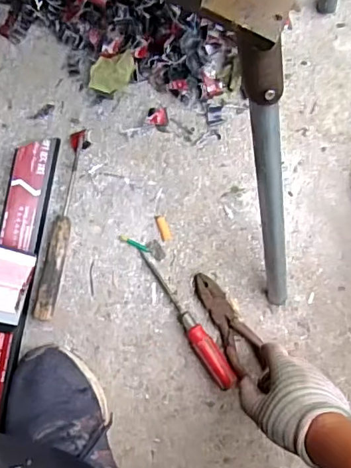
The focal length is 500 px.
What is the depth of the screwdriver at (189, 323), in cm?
61.9
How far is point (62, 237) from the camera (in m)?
0.599
